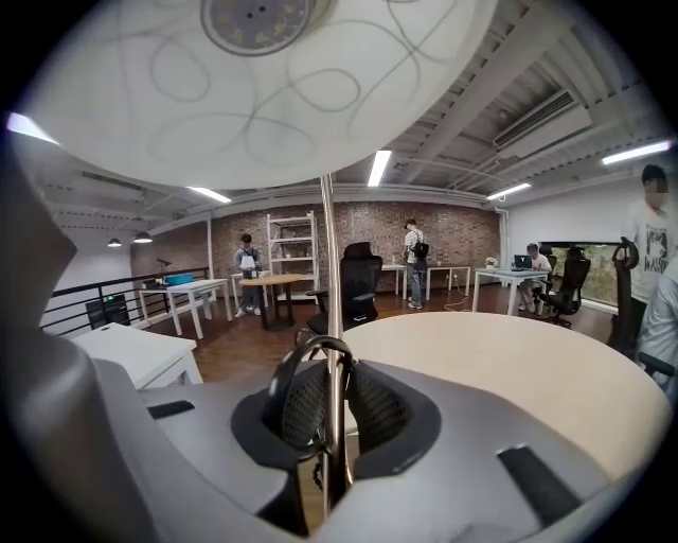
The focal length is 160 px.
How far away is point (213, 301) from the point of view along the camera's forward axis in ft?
11.974

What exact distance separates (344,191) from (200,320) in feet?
13.899

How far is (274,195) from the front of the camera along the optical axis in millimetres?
3539

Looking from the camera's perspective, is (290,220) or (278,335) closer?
(278,335)

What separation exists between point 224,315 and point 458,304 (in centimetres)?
476.1

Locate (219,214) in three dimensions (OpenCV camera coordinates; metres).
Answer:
(-3.409, -1.669, 3.682)

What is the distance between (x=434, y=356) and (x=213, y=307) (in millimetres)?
4482

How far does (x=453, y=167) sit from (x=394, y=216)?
5.998 ft

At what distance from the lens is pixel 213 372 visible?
1.199m

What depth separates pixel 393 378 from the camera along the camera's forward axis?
0.066 m

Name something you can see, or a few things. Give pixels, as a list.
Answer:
- shade (265,85)

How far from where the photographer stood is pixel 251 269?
2.380 metres

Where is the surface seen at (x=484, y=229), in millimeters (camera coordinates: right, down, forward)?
(4502, -1409, 3934)

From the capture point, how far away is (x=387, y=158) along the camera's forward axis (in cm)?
191.1

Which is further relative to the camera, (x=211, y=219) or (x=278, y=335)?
(x=211, y=219)

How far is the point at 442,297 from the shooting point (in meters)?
3.403

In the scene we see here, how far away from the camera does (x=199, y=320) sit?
2.405m

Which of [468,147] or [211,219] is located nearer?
[468,147]
